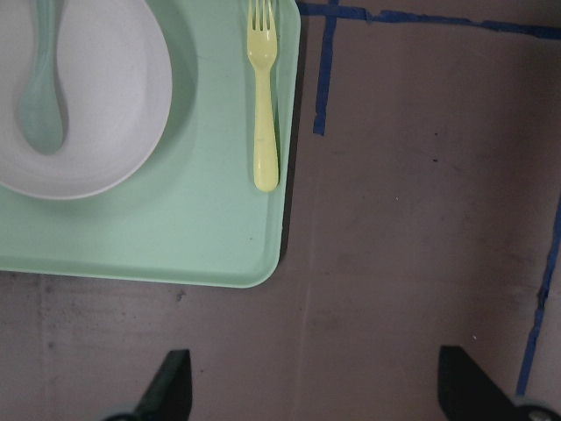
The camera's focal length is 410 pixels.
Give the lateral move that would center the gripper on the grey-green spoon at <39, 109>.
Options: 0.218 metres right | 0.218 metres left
0.218 metres left
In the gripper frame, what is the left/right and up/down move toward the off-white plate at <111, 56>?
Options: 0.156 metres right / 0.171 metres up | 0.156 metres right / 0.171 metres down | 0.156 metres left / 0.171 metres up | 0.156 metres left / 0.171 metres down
0.156 metres left / 0.171 metres up
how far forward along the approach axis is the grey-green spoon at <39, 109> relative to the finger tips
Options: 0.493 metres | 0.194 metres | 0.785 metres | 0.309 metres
0.194 metres
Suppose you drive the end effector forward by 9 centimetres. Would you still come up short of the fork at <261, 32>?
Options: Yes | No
Yes
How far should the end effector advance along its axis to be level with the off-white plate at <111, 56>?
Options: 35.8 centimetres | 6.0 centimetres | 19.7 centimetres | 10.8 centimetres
19.7 centimetres
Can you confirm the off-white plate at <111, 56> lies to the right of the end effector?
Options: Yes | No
No
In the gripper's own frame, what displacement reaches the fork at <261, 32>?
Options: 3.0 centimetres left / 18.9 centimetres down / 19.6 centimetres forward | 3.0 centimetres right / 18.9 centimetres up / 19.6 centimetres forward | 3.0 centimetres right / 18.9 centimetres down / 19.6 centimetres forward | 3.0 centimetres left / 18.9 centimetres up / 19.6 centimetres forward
3.0 centimetres left / 18.9 centimetres up / 19.6 centimetres forward
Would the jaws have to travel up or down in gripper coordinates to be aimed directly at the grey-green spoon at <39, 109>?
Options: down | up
up
